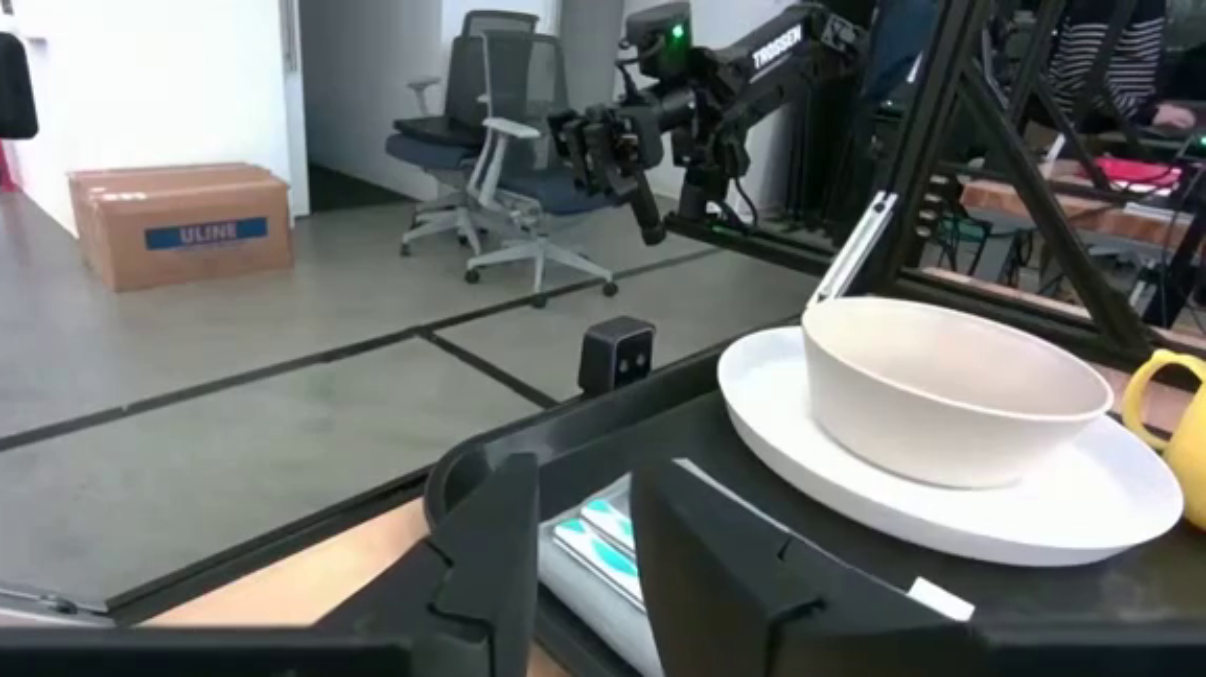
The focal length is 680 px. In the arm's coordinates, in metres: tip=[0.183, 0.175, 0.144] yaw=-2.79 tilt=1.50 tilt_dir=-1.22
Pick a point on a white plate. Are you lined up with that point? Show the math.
White plate: pixel (1096, 502)
Where the gripper would land if it went straight down: below the picture
Offset right in the picture: about 0.301 m
Offset up in the picture: about 0.217 m
Picture right, in the arm's axes = (cos(yaw), sin(yaw)) = (cos(-2.79), sin(-2.79)) = (-0.939, -0.344)
Picture up, in the arm's axes = (-sin(yaw), cos(yaw)) = (0.344, -0.939)
Move = offset right * picture right + offset up * picture up = 0.301 * (-0.939, -0.344) + 0.217 * (0.344, -0.939) = (-0.208, -0.307) m
Target = tip + move = (0.183, 0.175) + (-0.208, -0.307) = (-0.025, -0.132) m
Length of the move = sqrt((-0.208)^2 + (-0.307)^2) = 0.371 m
Lined up (within 0.02 m)? 0.371 >= 0.02, so no
